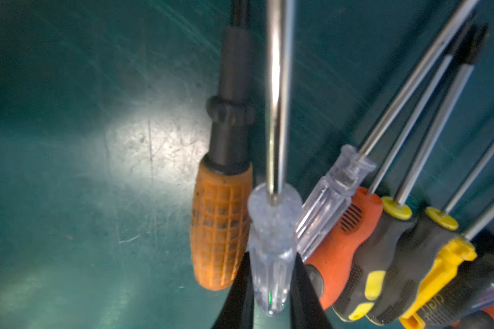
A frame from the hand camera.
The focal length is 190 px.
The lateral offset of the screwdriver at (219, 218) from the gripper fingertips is 2.2cm to the left.
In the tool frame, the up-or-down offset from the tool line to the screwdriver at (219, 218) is 3.9cm up.
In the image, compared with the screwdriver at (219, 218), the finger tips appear lower.
